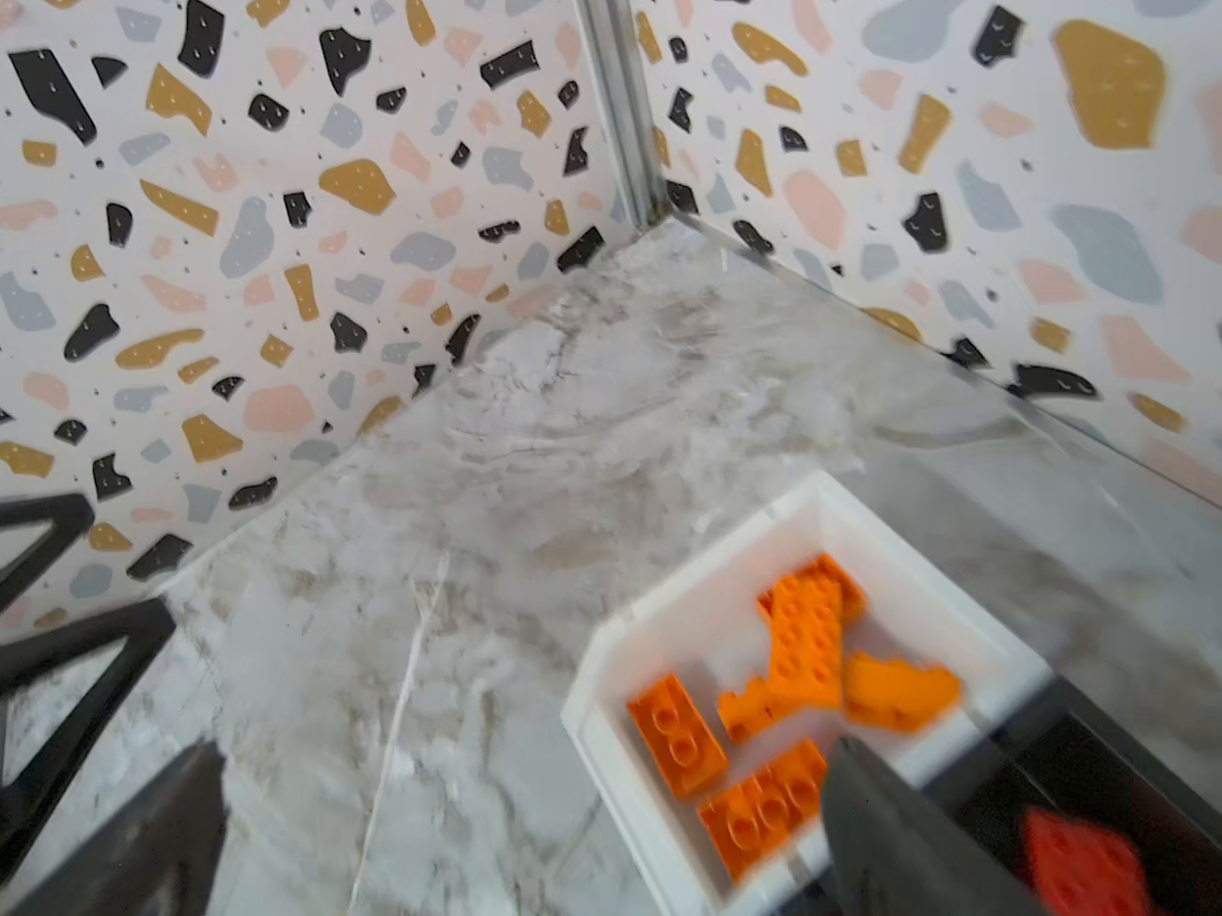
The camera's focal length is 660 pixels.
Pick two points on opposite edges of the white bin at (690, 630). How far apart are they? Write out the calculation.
Real span ~ 18.3 cm
Opposite edges: (619, 829), (928, 563)
Span in the image = sqrt((928 - 619)**2 + (829 - 563)**2) = 408 px
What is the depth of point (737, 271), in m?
0.564
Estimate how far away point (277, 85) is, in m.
0.490
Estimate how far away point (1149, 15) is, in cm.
26.8
